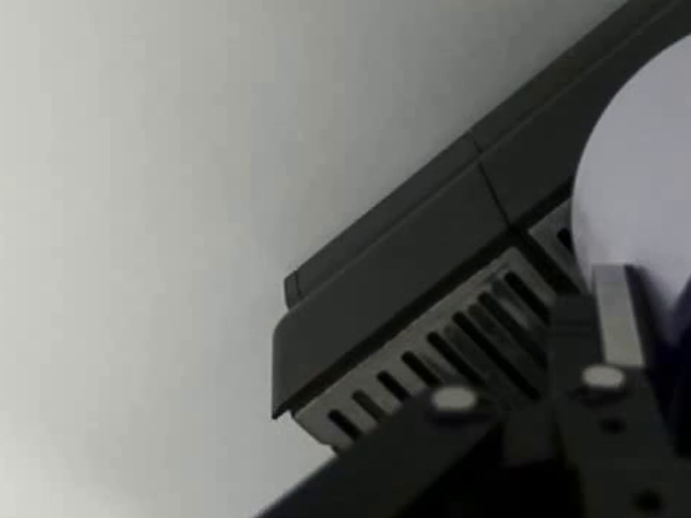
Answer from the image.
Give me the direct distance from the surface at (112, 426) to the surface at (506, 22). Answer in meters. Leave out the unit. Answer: 0.174
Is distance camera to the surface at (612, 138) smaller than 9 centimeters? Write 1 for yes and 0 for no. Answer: 0
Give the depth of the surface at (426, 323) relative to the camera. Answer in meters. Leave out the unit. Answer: 0.228
